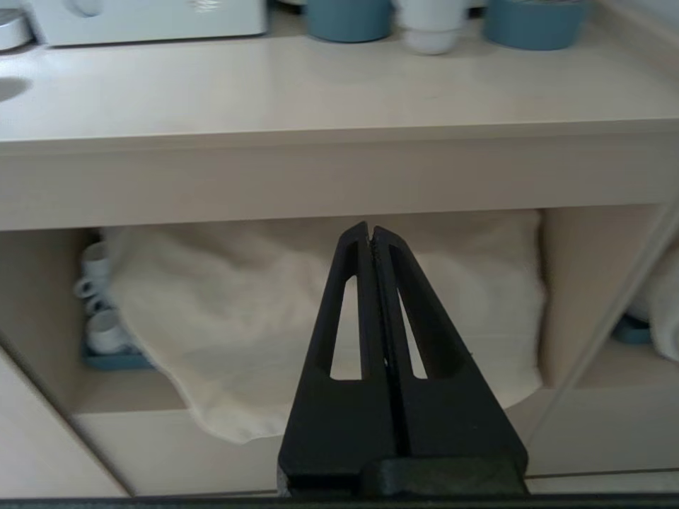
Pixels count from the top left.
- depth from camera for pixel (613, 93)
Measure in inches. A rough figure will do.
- about 18 inches
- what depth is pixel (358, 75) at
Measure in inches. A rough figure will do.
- about 20 inches
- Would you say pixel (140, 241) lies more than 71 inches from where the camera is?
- no
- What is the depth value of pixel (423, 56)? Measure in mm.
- about 539 millimetres
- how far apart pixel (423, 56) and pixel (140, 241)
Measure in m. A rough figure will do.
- about 0.50 metres
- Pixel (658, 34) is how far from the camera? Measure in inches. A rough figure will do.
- about 20 inches
